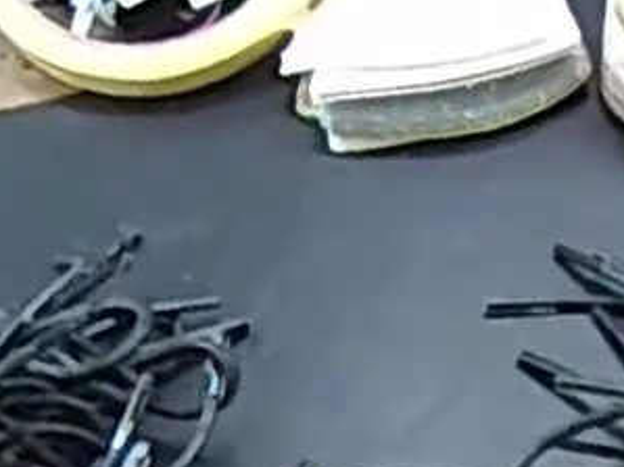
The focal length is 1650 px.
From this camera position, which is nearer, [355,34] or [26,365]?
[26,365]

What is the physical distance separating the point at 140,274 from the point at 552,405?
96 mm

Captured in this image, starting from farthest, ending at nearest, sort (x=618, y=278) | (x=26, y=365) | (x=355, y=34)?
(x=355, y=34)
(x=618, y=278)
(x=26, y=365)

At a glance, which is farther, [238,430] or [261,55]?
[261,55]

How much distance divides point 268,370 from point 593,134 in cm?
10.6

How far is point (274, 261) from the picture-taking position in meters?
0.38

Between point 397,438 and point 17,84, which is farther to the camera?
point 17,84

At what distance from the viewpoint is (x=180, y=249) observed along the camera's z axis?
0.39 m

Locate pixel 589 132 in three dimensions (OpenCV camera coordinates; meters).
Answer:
(0.069, -0.025, 0.405)

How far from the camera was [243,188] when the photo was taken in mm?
399

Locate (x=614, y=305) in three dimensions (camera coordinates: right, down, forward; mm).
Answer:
(68, 16, 367)

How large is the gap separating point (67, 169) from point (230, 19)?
5.6cm

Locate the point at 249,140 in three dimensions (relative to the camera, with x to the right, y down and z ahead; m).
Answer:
(-0.015, -0.023, 0.409)

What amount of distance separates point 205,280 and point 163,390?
0.04 meters

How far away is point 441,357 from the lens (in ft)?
1.19

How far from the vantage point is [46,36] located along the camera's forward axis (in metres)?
0.42

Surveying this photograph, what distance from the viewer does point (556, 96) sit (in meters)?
0.41

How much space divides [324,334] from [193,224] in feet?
0.15

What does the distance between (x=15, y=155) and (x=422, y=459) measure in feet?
0.44

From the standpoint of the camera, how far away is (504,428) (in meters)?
0.35

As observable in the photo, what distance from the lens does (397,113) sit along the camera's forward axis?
0.40 m

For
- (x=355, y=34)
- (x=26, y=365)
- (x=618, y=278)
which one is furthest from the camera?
(x=355, y=34)

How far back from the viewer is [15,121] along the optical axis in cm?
41.4
